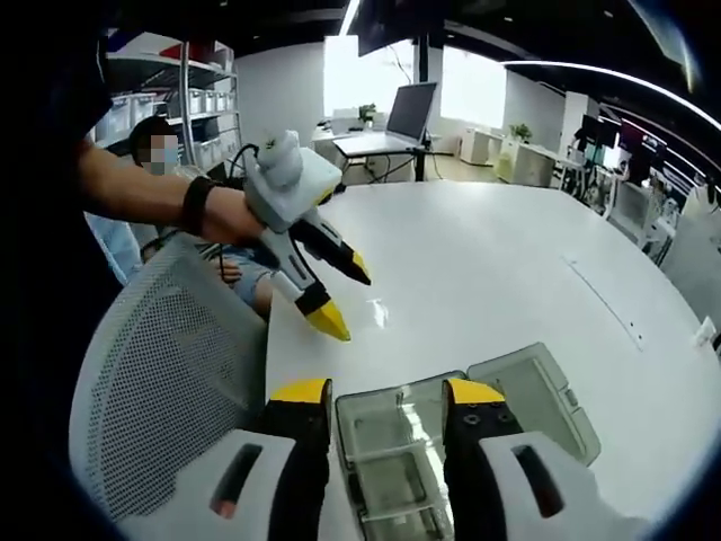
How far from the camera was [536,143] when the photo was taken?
412.5 centimetres

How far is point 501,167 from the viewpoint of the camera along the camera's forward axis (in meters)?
3.488

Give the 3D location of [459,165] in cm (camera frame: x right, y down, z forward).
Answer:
(153.1, -207.3, 404.1)

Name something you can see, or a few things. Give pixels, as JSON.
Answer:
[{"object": "clear fixture", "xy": [389, 480]}]

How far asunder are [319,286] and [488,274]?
283 mm

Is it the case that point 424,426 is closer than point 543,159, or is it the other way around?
point 424,426

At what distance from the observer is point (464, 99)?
142.36 inches

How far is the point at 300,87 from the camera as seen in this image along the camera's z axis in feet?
9.790

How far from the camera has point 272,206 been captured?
0.178m

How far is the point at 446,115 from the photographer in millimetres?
3836

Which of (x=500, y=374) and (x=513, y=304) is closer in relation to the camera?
(x=500, y=374)

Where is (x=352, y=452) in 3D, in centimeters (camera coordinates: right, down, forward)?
(-2.5, 16.4, 17.1)

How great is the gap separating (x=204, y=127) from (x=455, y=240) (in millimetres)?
2741

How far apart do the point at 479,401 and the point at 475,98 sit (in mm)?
5411

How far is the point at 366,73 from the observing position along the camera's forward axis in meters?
3.050

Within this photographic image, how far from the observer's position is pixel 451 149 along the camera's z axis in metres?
4.296

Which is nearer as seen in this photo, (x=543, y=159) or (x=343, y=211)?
(x=343, y=211)

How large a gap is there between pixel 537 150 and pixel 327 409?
4342mm
